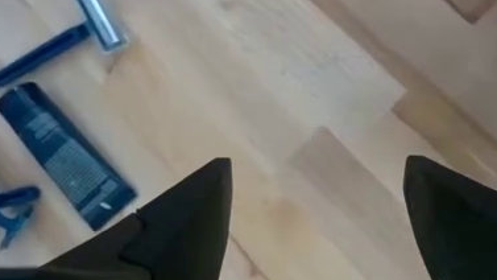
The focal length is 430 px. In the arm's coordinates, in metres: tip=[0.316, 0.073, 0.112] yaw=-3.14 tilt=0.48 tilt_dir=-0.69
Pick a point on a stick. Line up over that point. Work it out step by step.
Stick: pixel (53, 45)
Going straight down, the gripper lands at: (392, 131)
Error right in the picture ≈ -0.216 m
Error up in the picture ≈ 0.047 m
Picture right, in the arm's axes = (cos(yaw), sin(yaw)) = (cos(-3.14), sin(-3.14)) = (-1.000, -0.002)
Picture up, in the arm's axes = (-sin(yaw), cos(yaw)) = (0.002, -1.000)
Move = error right × picture right + error up × picture up = -0.216 × (-1.000, -0.002) + 0.047 × (0.002, -1.000) = (0.216, -0.047) m
Target = tip + move = (0.316, 0.073) + (0.216, -0.047) = (0.532, 0.026) m
Distance to move = √(0.216² + (-0.047)²) = 0.221 m
Lined up before the move (within 0.02 m)? 0.221 ≥ 0.02, so no
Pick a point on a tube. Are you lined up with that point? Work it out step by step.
Tube: pixel (66, 155)
Going straight down, the gripper lands at: (392, 131)
Error right in the picture ≈ -0.194 m
Error up in the picture ≈ -0.022 m
Picture right, in the arm's axes = (cos(yaw), sin(yaw)) = (cos(-3.14), sin(-3.14)) = (-1.000, -0.002)
Picture up, in the arm's axes = (-sin(yaw), cos(yaw)) = (0.002, -1.000)
Move = error right × picture right + error up × picture up = -0.194 × (-1.000, -0.002) + (-0.022) × (0.002, -1.000) = (0.194, 0.022) m
Target = tip + move = (0.316, 0.073) + (0.194, 0.022) = (0.510, 0.095) m
Distance to move = √(0.194² + 0.022²) = 0.195 m
Lined up (within 0.02 m)? 0.195 ≥ 0.02, so no
